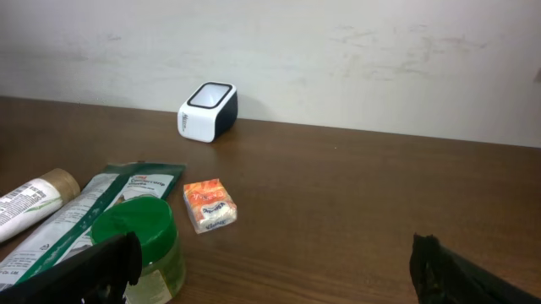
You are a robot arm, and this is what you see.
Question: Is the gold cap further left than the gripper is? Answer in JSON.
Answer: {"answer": true}

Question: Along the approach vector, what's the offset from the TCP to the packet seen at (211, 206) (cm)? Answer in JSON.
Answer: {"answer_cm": 20.7}

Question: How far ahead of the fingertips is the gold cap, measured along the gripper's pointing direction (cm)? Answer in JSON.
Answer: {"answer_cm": 23.6}

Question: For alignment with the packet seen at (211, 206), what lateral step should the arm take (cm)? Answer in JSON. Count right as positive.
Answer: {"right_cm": -7.1}

